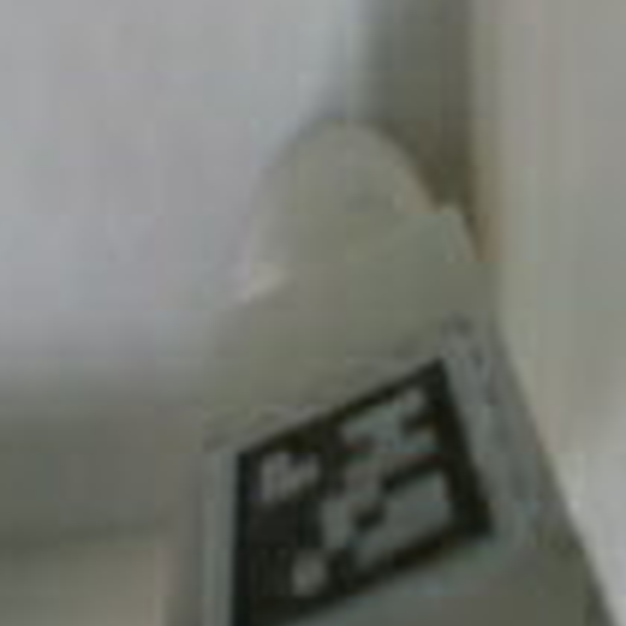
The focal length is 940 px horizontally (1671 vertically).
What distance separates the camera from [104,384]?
5.64 inches

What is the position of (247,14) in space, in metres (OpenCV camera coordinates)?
(-0.009, -0.024, 0.134)

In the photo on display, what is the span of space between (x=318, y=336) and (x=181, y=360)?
47mm

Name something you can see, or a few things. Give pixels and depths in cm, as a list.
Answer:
- leg (354, 539): 7.7 cm

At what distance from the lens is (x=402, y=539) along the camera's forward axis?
2.96 inches

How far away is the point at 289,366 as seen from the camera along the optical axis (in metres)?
0.098

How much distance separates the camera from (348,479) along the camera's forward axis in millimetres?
82

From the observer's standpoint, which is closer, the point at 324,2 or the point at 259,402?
the point at 259,402

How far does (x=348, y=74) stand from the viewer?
0.444ft

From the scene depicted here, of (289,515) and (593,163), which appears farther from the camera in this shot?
(593,163)

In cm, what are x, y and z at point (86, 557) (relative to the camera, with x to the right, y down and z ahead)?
(-3.3, 2.0, 14.2)

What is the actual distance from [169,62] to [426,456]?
6.6 centimetres

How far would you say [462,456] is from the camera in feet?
0.265

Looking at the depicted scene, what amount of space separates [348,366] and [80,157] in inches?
2.28

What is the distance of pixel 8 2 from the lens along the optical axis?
0.133 m

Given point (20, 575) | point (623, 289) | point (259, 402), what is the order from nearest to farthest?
point (259, 402)
point (623, 289)
point (20, 575)

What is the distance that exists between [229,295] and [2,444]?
0.120 ft

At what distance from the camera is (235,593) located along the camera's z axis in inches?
3.01
